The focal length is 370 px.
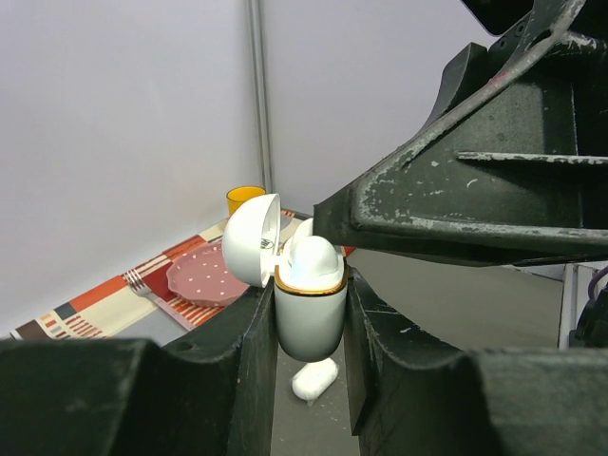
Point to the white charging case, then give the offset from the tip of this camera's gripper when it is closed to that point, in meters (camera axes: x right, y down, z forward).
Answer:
(309, 318), offset (-0.001, 0.007, -0.043)

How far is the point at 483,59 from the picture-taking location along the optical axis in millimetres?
165

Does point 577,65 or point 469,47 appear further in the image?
point 469,47

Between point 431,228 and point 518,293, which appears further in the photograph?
point 518,293

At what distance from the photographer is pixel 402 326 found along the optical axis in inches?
3.52

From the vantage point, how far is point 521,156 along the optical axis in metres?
0.104

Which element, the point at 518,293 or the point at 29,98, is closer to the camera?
the point at 29,98

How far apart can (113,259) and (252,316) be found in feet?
2.366

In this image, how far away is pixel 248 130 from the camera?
3.105 feet

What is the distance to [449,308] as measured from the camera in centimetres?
60.6

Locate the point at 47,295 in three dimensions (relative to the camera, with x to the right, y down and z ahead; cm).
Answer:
(-44.6, 11.5, 62.7)

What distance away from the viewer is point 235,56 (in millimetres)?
852

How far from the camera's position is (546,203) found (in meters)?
0.110

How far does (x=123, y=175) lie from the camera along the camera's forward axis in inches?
27.36

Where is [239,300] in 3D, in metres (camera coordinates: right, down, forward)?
(-0.020, 0.021, 0.108)

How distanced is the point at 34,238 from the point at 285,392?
471 millimetres

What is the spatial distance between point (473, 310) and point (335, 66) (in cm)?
56.5

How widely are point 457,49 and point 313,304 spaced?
706 millimetres
